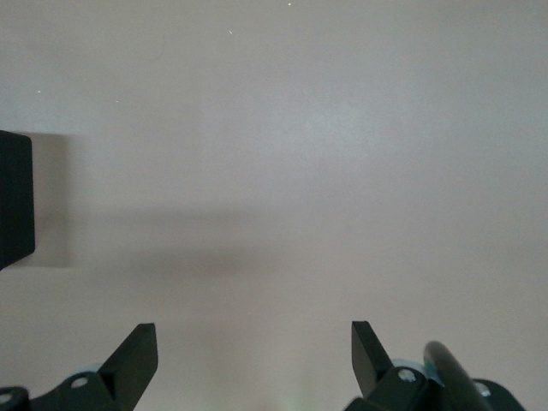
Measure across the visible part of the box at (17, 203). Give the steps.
Actual size ≈ 22.0 cm
Edge pixels: (17, 134), (17, 260)
Size in the image = 260 − 134 = 126 px
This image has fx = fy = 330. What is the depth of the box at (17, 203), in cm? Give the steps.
Depth = focal length × actual size / size in the image = 330 × 22.0 / 126 = 57.6 cm
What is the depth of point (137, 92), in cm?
59.7
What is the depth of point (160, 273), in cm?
64.4
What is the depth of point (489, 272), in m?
0.65
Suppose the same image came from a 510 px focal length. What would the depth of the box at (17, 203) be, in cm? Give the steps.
Depth = focal length × actual size / size in the image = 510 × 22.0 / 126 = 89.0 cm
